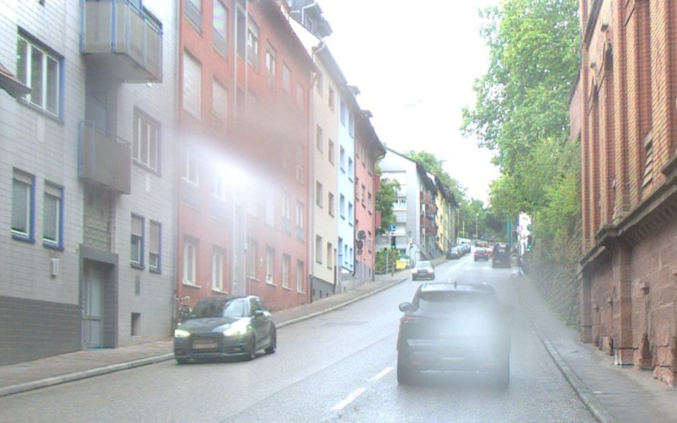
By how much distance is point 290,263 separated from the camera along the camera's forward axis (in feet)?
173

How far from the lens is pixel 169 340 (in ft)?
106

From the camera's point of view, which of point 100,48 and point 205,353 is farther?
point 100,48

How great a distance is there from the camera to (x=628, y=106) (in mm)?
21064

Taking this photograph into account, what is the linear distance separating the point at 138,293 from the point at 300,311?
19.5 meters

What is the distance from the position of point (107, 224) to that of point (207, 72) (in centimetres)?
1062

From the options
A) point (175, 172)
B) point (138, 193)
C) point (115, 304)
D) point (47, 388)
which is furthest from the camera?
point (175, 172)

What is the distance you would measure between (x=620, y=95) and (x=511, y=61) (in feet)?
189

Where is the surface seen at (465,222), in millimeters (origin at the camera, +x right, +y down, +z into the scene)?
(1939, 160, 17296)

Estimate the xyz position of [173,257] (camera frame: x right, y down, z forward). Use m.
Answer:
(-4.84, 1.32, 33.99)

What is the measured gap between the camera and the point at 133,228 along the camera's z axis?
30.4 m

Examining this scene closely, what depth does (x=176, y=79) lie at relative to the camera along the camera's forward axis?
34.6 meters

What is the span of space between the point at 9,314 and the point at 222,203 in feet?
57.3

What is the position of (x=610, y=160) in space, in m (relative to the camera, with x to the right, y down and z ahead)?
(5.98, -1.09, 24.73)

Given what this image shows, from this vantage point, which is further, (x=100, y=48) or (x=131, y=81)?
(x=131, y=81)

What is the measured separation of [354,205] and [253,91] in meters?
29.0

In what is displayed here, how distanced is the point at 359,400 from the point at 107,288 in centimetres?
1492

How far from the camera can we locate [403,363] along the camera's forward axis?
56.4ft

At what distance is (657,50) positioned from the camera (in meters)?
17.9

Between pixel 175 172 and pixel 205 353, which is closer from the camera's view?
pixel 205 353

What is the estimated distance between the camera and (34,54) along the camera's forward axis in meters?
27.2

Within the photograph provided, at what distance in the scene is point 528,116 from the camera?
76.7 metres

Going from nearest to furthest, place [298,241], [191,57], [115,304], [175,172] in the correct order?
[115,304], [175,172], [191,57], [298,241]
